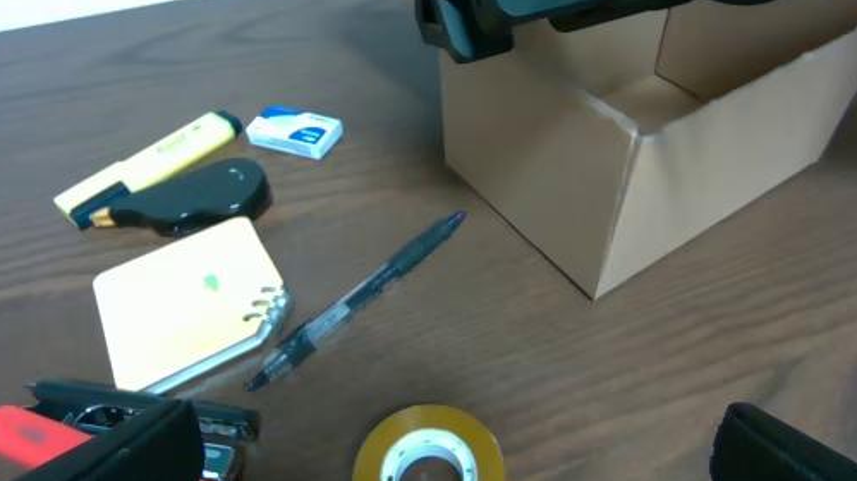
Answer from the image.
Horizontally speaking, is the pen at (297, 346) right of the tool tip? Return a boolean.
False

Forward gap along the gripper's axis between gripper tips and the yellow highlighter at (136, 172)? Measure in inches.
About 9.5 in

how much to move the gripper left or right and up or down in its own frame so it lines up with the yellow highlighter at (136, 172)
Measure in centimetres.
Left 18.9 cm and down 4.0 cm

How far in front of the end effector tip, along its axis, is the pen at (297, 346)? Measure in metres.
About 0.134 m

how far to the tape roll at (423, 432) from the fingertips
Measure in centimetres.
About 12.6 cm

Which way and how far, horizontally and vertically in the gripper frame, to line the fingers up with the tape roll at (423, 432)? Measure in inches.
Left 0.4 in and down 3.5 in

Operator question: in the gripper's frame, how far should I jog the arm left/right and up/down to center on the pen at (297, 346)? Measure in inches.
Left 2.8 in and down 3.3 in

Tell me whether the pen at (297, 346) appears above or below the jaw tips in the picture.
Above

